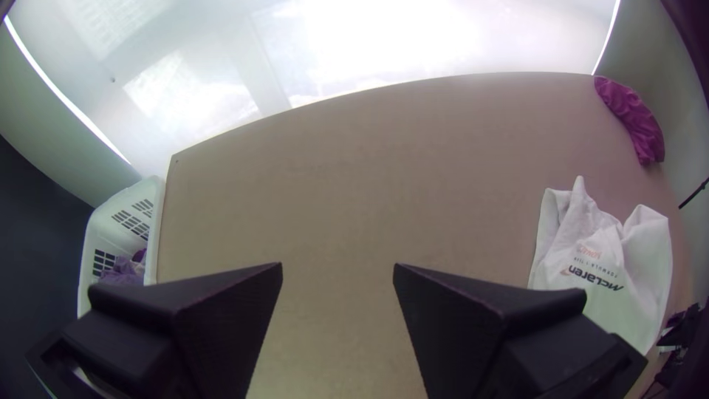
Tell me whether point (436, 43) is closer to the camera than point (378, 140). Answer yes or no.
No.
dist point (375, 321) to point (436, 43)?
About 67.4 centimetres, straight-line.
Which is closer to the camera if you compare point (120, 234) and point (264, 156)?
Closer: point (264, 156)
